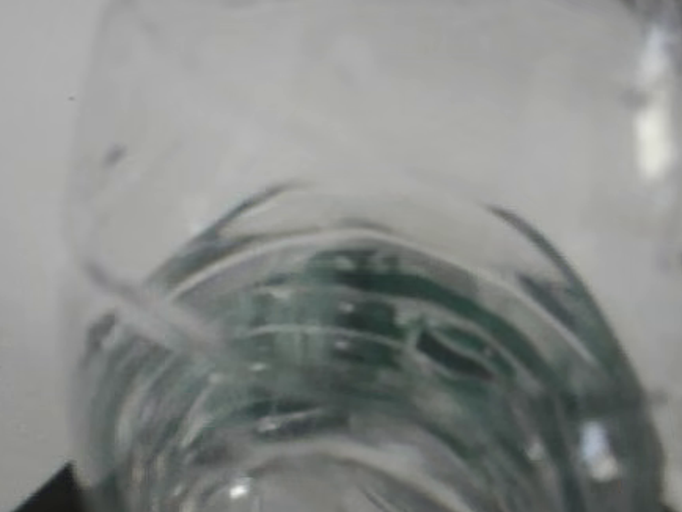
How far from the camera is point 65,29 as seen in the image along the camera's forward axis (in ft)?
1.03

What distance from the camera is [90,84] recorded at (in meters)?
0.28

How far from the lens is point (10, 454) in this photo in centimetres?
15.4

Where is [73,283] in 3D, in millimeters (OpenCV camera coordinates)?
(-68, 7, 195)

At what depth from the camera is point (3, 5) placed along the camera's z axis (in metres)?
0.32

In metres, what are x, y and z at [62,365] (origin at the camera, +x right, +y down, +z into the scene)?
(-0.063, 0.025, 0.174)

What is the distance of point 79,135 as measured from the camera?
25.1 centimetres

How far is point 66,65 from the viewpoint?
288 millimetres

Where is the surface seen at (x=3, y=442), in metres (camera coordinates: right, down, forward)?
(-0.068, 0.038, 0.156)

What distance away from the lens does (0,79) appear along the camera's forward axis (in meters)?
0.27

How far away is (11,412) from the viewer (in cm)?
16.2

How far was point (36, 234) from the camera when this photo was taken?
0.685 feet
